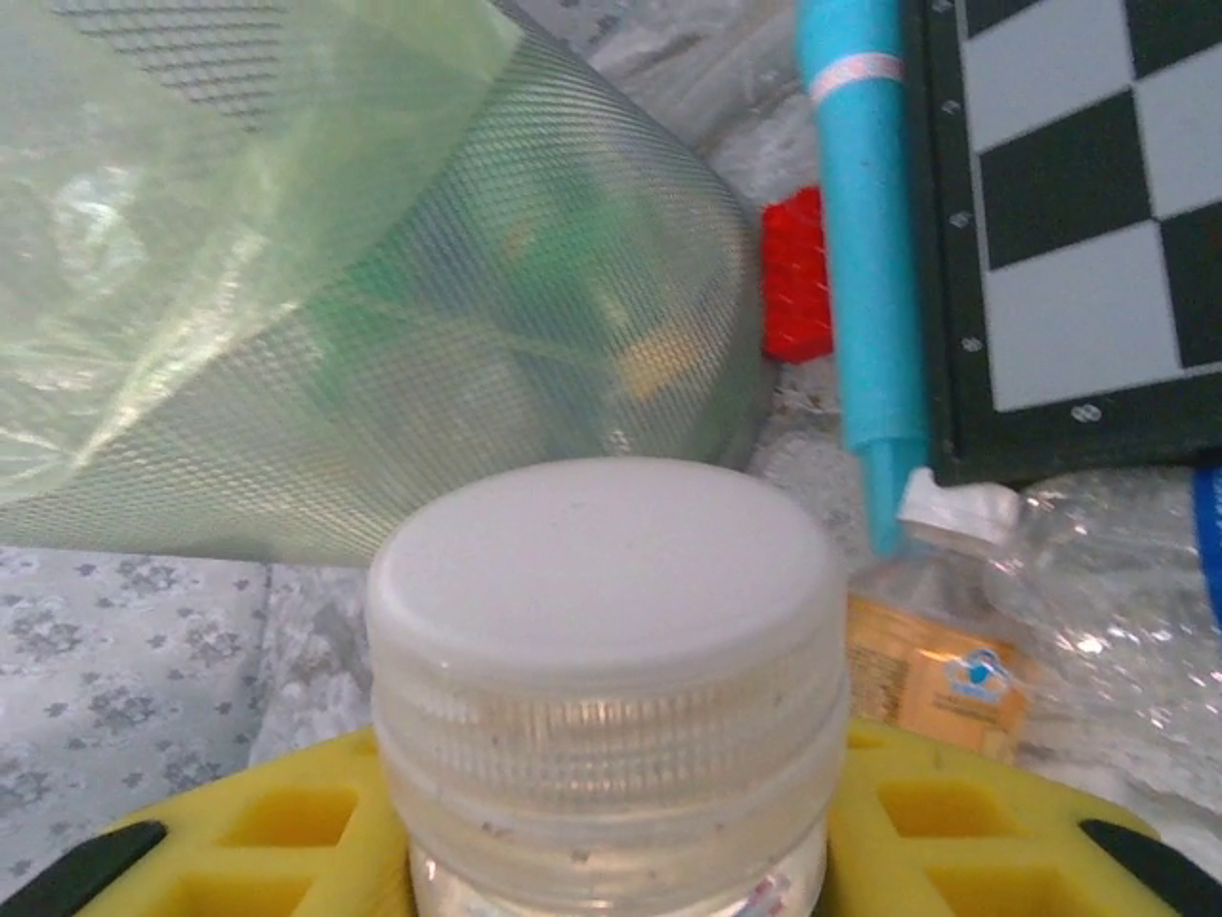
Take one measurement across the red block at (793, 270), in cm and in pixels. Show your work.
Real span ≈ 6.5 cm
Edges: (789, 197), (799, 361)
Span in the image = √((799 - 789)² + (361 - 197)²) = 164 px
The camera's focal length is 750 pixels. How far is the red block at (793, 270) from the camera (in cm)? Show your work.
Distance from the camera = focal length × real span / span in the image = 750 × 6.5 / 164 = 29.7 cm
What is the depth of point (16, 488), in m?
0.157
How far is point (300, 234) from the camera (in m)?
0.167
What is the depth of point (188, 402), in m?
0.171
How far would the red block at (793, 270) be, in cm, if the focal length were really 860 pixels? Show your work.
Distance from the camera = focal length × real span / span in the image = 860 × 6.5 / 164 = 34.1 cm
